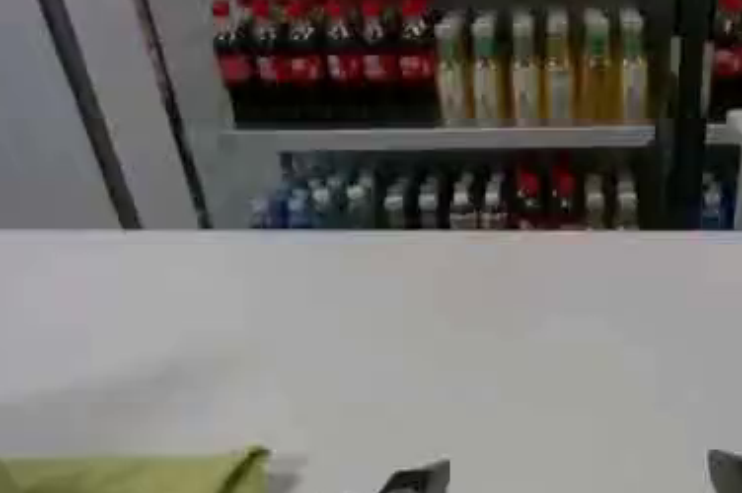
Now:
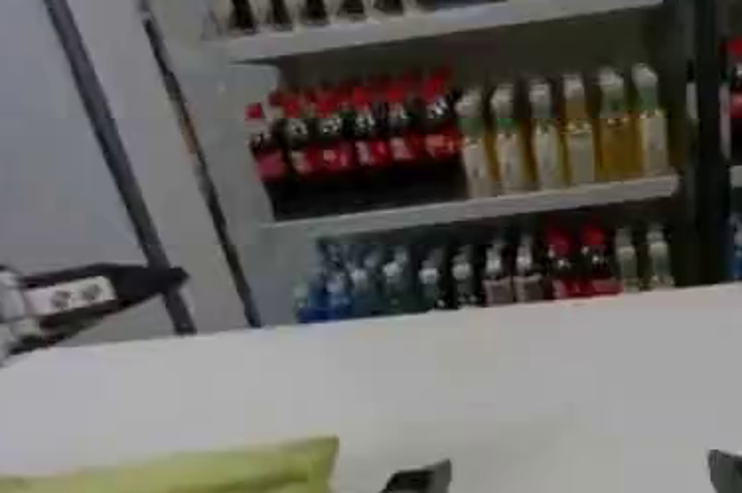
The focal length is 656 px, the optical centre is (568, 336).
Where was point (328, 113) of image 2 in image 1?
[300, 19]
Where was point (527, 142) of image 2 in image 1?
[506, 74]
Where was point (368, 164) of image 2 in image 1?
[338, 78]
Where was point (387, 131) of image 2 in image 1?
[361, 45]
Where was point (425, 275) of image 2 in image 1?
[390, 201]
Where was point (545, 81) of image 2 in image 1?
[529, 13]
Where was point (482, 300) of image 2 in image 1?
[446, 233]
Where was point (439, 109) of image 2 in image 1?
[417, 29]
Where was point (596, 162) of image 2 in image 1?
[574, 103]
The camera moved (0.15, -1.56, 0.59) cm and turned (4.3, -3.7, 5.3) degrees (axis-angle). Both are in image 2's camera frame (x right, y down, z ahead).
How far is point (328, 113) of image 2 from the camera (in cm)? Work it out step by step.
Same point in image 1: (300, 19)
Lens distortion: small
Without the rotation = (300, 19) rotated by (-4.3, 3.7, -5.3) degrees = (331, 107)
Parallax in y = 107 − 113 = -6 px, too small to triangulate
Depth by eye ≈ 130.3 cm
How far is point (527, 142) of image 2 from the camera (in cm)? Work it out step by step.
Same point in image 1: (506, 74)
Lens distortion: small
Without the rotation = (506, 74) rotated by (-4.3, 3.7, -5.3) degrees = (529, 135)
Parallax in y = 135 − 142 = -7 px, too small to triangulate
Depth by eye ≈ 131.3 cm
